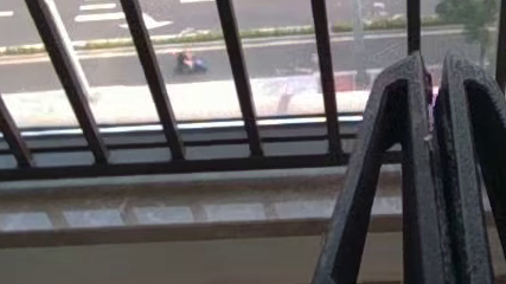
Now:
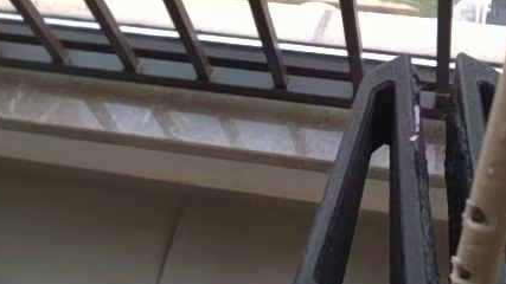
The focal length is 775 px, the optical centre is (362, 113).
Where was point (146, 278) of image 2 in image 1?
out of view
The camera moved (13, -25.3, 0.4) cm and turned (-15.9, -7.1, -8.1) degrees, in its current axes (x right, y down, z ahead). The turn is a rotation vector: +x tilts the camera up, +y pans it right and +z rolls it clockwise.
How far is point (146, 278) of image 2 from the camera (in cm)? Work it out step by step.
In image 1: out of view, so can't triangulate
Estimated depth: about 144.9 cm
